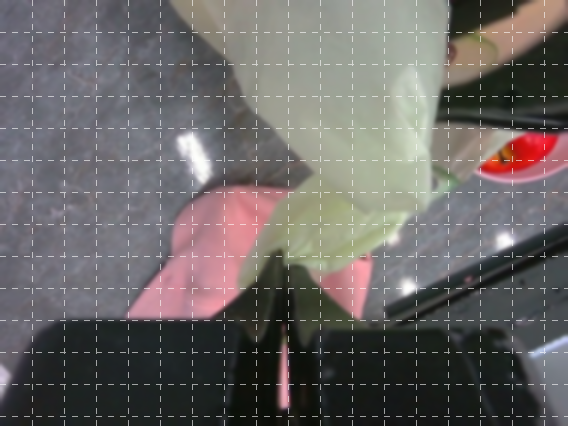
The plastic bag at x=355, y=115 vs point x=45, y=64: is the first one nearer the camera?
yes
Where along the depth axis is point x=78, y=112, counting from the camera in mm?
270 mm
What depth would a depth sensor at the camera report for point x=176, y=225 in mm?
291 mm
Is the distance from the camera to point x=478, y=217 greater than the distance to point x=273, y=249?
yes
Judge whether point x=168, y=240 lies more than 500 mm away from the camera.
no
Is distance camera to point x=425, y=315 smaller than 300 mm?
no
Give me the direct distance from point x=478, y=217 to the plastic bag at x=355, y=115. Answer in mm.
313 mm
